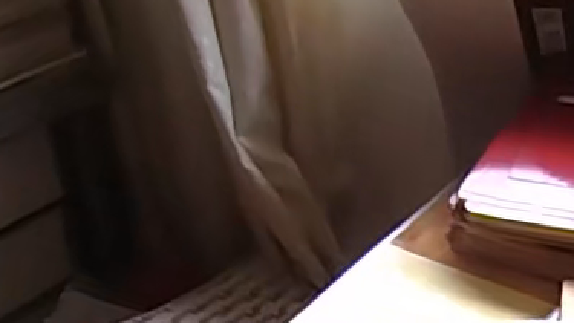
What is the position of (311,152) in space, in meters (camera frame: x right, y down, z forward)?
(0.031, -0.011, 1.083)

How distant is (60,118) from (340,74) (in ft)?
1.368

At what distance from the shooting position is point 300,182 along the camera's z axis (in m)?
1.085

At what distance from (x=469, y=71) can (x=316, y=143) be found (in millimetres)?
243

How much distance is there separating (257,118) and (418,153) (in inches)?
8.34

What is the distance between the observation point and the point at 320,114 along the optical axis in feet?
3.506

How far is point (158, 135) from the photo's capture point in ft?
4.305

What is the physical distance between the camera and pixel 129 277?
1.359 meters

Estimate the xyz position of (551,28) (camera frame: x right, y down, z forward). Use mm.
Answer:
(247, -124, 817)

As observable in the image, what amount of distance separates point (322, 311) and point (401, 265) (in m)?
0.084

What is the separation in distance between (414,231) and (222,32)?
366mm

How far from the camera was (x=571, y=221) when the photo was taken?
65.1 cm

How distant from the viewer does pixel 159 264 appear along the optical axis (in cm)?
136.7

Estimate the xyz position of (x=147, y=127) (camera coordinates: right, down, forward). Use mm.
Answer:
(-206, -49, 1304)

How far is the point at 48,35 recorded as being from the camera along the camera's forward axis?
115.4cm

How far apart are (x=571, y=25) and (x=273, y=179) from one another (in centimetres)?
40.7

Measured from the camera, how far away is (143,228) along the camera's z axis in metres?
1.349

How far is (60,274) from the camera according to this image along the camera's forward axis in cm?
131.2
